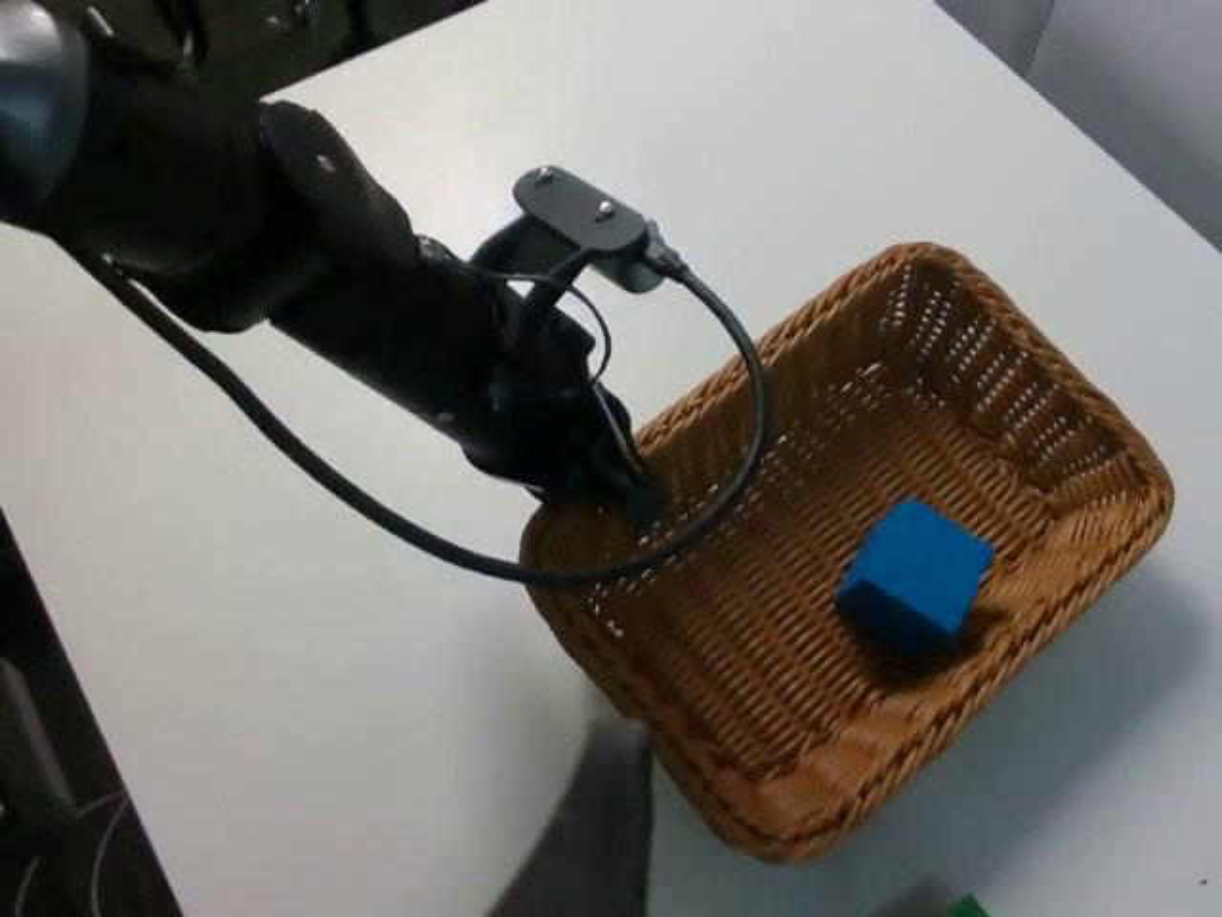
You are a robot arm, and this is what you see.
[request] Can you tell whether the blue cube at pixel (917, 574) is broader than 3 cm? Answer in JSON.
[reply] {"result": true}
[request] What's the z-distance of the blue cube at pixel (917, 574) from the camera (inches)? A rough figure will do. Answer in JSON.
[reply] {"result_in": 22}
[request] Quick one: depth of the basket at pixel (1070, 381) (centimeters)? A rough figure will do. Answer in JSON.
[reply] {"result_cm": 60}
